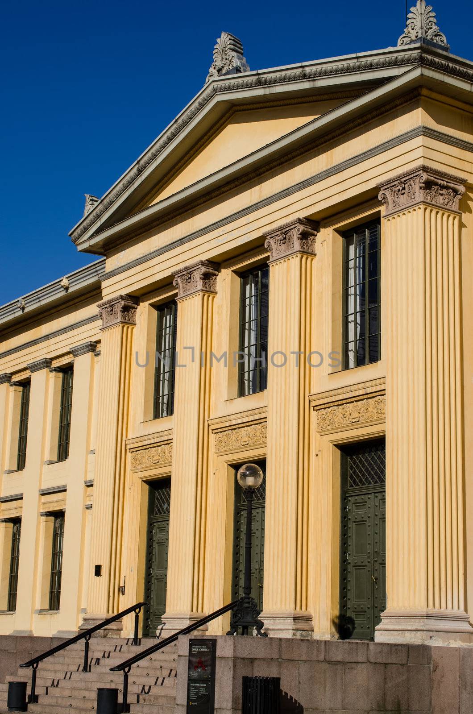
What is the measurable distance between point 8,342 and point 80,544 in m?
8.64

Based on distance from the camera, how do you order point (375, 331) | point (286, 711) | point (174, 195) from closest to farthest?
1. point (286, 711)
2. point (375, 331)
3. point (174, 195)

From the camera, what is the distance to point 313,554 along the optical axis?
19.7 m

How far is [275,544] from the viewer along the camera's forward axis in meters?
20.0

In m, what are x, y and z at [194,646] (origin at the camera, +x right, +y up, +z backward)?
(-0.59, -4.08, -15.43)

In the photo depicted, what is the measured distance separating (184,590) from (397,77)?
10.8m

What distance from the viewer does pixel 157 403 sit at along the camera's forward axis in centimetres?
2544

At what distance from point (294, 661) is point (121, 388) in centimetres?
1130

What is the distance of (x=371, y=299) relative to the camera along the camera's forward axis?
65.5ft

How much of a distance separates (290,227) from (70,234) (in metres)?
8.36

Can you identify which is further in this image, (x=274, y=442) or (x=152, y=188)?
(x=152, y=188)

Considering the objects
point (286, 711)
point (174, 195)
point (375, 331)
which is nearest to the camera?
point (286, 711)

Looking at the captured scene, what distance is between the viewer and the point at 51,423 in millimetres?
30922

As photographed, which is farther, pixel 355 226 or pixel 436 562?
pixel 355 226

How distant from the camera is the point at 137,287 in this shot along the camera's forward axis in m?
25.7

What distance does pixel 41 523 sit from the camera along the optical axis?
30469 millimetres

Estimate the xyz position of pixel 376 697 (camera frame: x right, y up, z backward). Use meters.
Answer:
(2.04, -4.94, -15.91)

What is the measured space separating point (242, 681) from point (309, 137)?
33.7 feet

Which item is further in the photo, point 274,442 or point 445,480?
point 274,442

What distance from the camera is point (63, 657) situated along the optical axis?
22.9 m

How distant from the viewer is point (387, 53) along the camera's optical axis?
18.7m

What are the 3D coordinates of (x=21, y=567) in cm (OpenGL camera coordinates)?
(-599, -588, -3052)

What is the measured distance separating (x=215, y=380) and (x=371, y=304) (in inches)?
183
